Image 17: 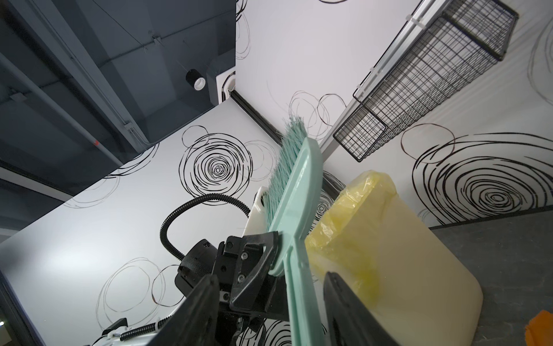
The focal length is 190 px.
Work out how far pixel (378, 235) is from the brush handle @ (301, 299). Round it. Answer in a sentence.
The distance from pixel (378, 235) to the brush handle @ (301, 299) is 12 inches.
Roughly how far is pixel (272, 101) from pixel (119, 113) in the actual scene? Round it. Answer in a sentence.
The direct distance between pixel (272, 101) and pixel (119, 113) works out to 97 inches.
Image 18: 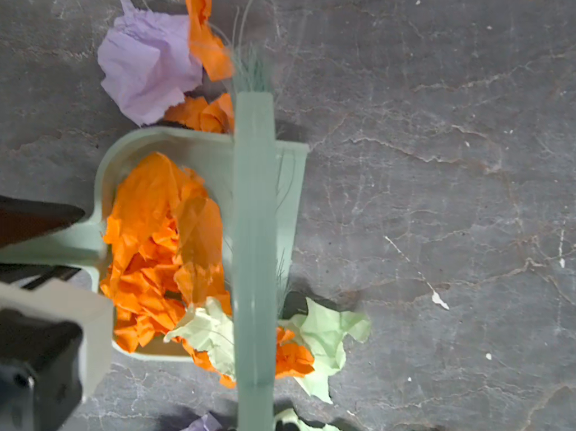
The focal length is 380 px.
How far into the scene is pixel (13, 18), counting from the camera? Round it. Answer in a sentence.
The estimated depth of pixel (13, 18) from the camera is 9 inches.
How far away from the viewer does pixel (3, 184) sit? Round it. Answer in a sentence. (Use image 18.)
The depth of pixel (3, 184) is 10 inches.
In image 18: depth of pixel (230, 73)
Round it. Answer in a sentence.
The picture puts pixel (230, 73) at a depth of 10 inches.
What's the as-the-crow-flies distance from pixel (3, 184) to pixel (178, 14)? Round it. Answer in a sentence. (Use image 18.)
The estimated distance from pixel (178, 14) to pixel (3, 184) is 6 inches.
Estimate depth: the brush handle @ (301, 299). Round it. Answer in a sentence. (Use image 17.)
The depth of the brush handle @ (301, 299) is 4 inches.
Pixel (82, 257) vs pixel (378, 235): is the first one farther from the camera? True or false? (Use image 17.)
true
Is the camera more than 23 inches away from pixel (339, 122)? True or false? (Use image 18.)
false
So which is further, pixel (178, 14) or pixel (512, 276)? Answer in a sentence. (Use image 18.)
Seen from the camera, of pixel (178, 14) and pixel (512, 276) the further one is pixel (512, 276).
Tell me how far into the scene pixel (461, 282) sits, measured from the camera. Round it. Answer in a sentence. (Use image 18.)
The range from the camera to pixel (461, 282) is 11 inches.
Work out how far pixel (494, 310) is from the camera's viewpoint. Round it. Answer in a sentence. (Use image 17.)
In camera coordinates, pixel (494, 310) has a depth of 13 inches.
